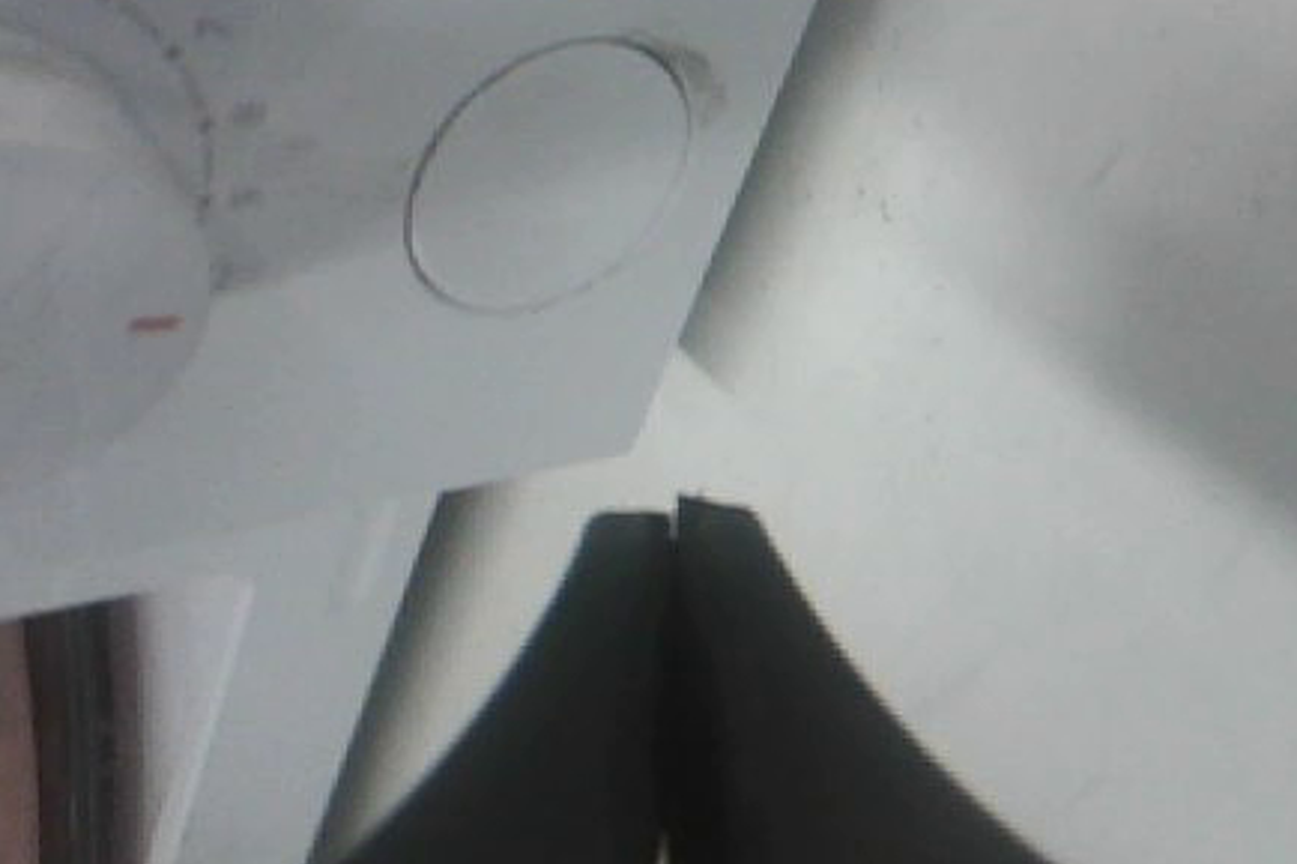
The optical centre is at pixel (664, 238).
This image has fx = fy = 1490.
Query: What is the 3D position of the round button relative to the camera, given as x, y, z in centimeters with axes x right, y down, z forward?
Result: (-1.2, -0.6, 16.3)
